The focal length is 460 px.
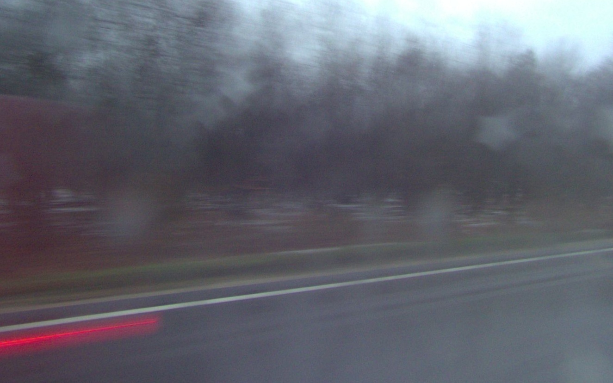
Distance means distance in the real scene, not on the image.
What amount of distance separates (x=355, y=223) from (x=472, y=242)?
4654mm

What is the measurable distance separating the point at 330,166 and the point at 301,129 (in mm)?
1474

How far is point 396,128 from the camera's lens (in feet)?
56.5

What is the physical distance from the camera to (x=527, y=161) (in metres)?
18.1

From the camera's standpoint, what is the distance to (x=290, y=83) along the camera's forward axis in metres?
15.4

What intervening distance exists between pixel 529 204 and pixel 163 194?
64.2ft

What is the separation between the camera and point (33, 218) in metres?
1.87

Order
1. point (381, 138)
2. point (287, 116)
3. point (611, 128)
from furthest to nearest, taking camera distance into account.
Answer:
point (611, 128), point (381, 138), point (287, 116)

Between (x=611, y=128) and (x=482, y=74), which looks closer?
(x=482, y=74)

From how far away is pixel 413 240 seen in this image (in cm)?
892

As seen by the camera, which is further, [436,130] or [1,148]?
[436,130]

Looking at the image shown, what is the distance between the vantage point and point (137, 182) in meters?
2.10

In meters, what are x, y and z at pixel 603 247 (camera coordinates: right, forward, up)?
(5.92, 9.03, -1.06)

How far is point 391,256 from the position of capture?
321 inches

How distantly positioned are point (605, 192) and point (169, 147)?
33.4 m

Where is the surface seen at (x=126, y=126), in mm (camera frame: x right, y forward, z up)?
(-855, 2162, 298)

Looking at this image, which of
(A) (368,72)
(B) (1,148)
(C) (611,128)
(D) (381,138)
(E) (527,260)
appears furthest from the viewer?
(C) (611,128)

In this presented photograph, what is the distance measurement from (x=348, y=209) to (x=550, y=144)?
10.8 meters

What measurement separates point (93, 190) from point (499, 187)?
74.0 ft

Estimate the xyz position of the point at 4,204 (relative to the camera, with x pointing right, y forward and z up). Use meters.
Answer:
(-1.20, 1.84, -0.05)

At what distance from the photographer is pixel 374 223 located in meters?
14.4

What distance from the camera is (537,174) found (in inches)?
698

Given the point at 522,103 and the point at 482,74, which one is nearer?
the point at 522,103
